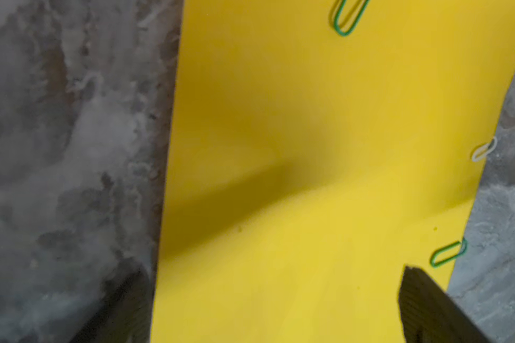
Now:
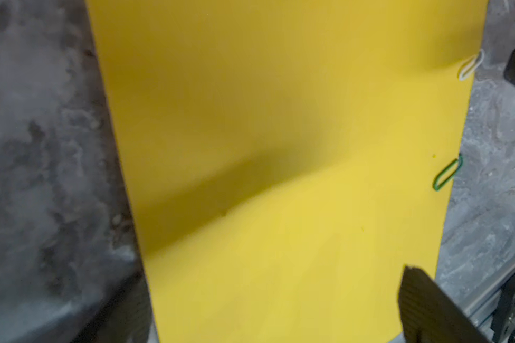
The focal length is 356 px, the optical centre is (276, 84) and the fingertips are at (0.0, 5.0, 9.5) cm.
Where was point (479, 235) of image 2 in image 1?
[511, 282]
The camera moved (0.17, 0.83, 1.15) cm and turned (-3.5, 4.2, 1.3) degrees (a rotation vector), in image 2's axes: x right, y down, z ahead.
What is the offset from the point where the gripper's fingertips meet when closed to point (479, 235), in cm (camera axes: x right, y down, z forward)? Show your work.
Match in image 1: (511, 282)
Lens distortion: small
Without the rotation = (511, 282) rotated by (3.5, -4.2, -1.3) degrees = (473, 242)
Disparity in y = 242 − 235 = 7 px, too small to triangulate
Depth by eye ≈ 23.1 cm
Right of the camera ≈ 13.3 cm
Down from the camera ≈ 9.2 cm
Offset = (right, down, depth) − fingertips = (13.3, 9.2, 23.1) − (0.0, 5.0, 9.5) = (13.3, 4.2, 13.6) cm
Between the fingers? no
